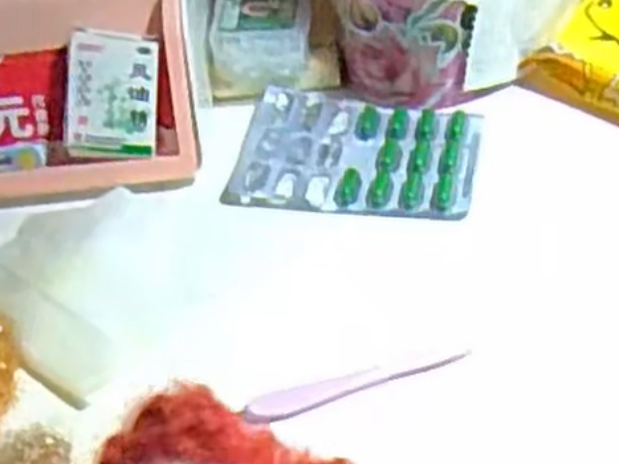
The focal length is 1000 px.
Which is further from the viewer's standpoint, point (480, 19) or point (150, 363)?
point (480, 19)

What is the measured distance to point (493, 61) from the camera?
0.516 meters

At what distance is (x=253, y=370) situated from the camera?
16.89 inches

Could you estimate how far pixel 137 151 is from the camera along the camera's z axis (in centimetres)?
50.3

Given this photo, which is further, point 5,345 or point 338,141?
point 338,141

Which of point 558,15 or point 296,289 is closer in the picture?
point 296,289

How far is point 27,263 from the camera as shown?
18.04 inches

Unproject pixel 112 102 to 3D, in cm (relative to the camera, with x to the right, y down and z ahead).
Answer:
(-9.4, -6.2, 49.0)

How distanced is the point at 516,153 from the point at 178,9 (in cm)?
18.0

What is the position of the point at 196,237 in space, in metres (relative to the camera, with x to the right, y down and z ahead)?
(-0.052, 0.003, 0.472)

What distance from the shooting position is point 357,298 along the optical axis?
17.73 inches

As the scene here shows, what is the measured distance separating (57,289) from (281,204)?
114mm

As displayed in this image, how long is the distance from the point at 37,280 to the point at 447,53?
0.750 ft

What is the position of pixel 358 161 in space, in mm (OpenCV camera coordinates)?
(25, -36, 505)

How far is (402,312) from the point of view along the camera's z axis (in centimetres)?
44.3

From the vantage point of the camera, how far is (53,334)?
429 millimetres

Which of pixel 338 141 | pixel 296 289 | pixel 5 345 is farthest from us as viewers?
pixel 338 141

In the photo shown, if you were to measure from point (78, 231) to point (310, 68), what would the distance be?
0.523ft

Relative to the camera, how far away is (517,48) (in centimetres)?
52.6

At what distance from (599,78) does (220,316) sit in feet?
0.752

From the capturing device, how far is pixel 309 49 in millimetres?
548

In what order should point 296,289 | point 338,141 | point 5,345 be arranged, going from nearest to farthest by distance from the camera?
point 5,345 → point 296,289 → point 338,141

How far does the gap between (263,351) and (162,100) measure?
142 millimetres
